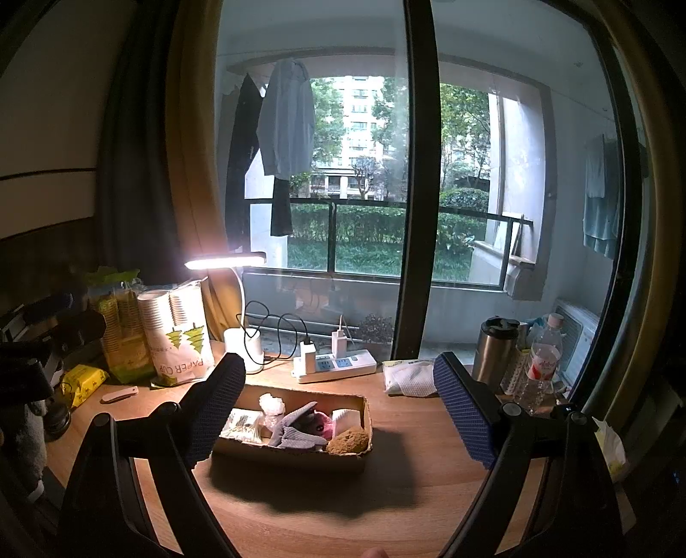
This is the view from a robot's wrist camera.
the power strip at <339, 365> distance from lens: 592 millimetres
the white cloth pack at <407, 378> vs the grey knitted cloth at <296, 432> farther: the white cloth pack
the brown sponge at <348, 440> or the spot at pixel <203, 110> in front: the brown sponge at <348, 440>
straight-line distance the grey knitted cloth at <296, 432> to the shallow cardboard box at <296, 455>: 43 millimetres
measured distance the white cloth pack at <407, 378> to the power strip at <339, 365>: 161 millimetres
